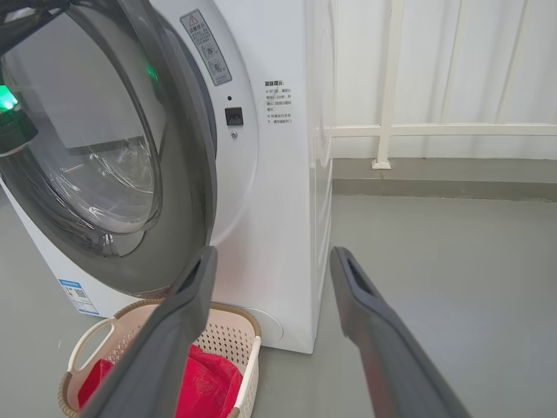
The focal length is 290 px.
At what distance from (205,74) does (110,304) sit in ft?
1.849

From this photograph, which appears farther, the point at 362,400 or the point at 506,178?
the point at 506,178

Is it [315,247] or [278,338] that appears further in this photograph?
[278,338]

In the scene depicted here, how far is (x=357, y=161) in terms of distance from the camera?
4.509 ft

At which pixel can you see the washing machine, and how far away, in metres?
(275, 233), 0.428 metres

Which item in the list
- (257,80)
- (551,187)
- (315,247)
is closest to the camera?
(257,80)

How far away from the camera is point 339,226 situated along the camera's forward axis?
102.1 cm

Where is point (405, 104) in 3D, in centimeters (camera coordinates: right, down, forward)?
(53.2, -43.7, 125.3)

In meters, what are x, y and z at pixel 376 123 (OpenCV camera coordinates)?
(0.423, -0.365, 1.285)

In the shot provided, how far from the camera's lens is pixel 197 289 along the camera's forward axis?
3.29 inches

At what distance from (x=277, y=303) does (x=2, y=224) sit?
155.1 cm

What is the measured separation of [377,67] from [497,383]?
112.6 cm

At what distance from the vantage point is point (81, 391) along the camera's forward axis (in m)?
0.407

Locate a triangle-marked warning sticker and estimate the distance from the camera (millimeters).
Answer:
(206, 46), 350 millimeters

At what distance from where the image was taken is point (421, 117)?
126.0 centimetres

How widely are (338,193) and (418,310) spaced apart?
0.660m

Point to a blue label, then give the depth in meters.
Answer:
[78,295], 0.649 meters

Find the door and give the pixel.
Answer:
[184, 174]

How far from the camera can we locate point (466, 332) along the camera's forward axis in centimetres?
60.4

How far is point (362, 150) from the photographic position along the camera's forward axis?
4.503ft

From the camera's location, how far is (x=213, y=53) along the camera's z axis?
0.353m
